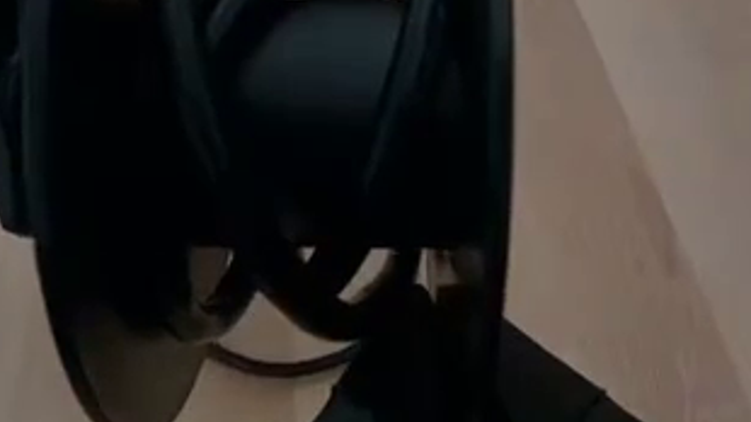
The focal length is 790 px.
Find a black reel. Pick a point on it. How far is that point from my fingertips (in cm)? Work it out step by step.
Where the fingertips would meet: at (448, 331), depth ≈ 11.0 cm
Black reel: at (265, 98), depth ≈ 10.1 cm
Forward = object depth - fingertip depth = 10.1 - 11.0 = -0.9 cm
Right of the fingertips ≈ -2.4 cm
Down from the fingertips ≈ -3.1 cm
Straight-line distance = √(forward² + right² + down²) = √((-0.9)² + (-2.4)² + (-3.1)²) = 4.0 cm
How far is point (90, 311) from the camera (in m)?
0.086
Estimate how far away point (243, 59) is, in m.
0.102
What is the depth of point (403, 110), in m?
0.094
